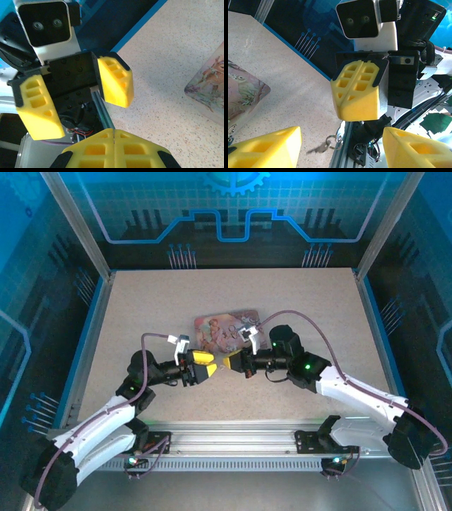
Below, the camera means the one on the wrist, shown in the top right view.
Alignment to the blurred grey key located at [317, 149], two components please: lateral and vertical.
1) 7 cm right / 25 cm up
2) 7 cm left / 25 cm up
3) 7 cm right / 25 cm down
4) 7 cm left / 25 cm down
4)
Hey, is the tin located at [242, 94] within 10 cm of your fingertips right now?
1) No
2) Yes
1)
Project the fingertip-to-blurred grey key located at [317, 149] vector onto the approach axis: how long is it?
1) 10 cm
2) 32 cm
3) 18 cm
3)
